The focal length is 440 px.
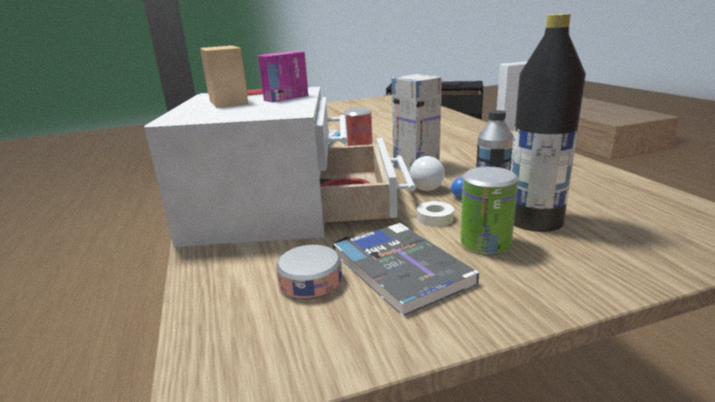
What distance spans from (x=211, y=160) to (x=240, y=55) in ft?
0.64

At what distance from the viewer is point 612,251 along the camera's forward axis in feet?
2.05

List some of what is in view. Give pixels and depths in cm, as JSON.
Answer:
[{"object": "bottle", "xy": [495, 143], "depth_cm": 79.5}, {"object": "box", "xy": [416, 117], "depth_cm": 89.9}, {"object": "can", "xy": [488, 210], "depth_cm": 60.2}]

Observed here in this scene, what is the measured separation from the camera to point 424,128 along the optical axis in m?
0.92

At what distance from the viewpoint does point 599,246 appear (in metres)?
0.64

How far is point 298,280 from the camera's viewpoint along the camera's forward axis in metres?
0.54

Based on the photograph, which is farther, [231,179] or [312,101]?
[312,101]

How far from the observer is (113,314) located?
1.66 metres

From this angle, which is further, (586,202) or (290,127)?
(586,202)

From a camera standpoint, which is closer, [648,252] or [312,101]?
[648,252]

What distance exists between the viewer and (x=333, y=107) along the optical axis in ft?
5.53

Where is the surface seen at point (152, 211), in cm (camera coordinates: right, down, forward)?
(-117.0, 6.2, 253.8)

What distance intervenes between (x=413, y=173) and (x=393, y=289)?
1.153 feet

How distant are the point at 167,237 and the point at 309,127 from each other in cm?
184.1

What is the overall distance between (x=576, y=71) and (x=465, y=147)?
52.4 centimetres

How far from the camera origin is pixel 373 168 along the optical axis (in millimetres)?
929

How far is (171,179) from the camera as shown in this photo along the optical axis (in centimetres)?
66.1

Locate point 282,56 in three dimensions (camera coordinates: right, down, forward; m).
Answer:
(-0.125, -0.243, 0.746)
